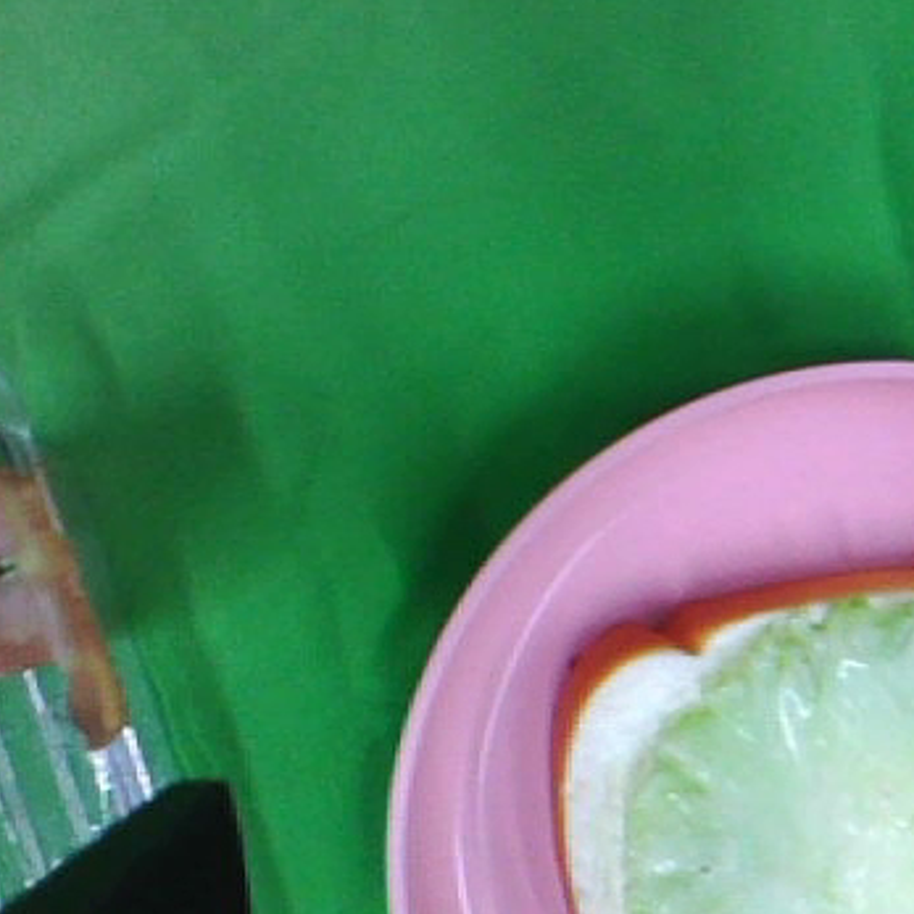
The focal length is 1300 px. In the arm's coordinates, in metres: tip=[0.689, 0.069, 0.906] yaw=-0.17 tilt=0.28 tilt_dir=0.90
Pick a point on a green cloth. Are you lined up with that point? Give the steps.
Green cloth: pixel (335, 241)
Going straight down, the gripper lands at: (518, 592)
Error right in the image: about -0.038 m
Error up in the image: about 0.073 m
Image right, in the arm's axes = (cos(yaw), sin(yaw)) = (cos(-0.17), sin(-0.17)) = (0.986, -0.169)
Image up, in the arm's axes = (-sin(yaw), cos(yaw)) = (0.169, 0.986)
Move = error right * image right + error up * image up = -0.038 * (0.986, -0.169) + 0.073 * (0.169, 0.986) = (-0.025, 0.078) m
Target = tip + move = (0.689, 0.069) + (-0.025, 0.078) = (0.664, 0.147) m
Distance to move = sqrt((-0.025)^2 + 0.078^2) = 0.082 m
Lined up (within 0.02 m)? 0.082 >= 0.02, so no
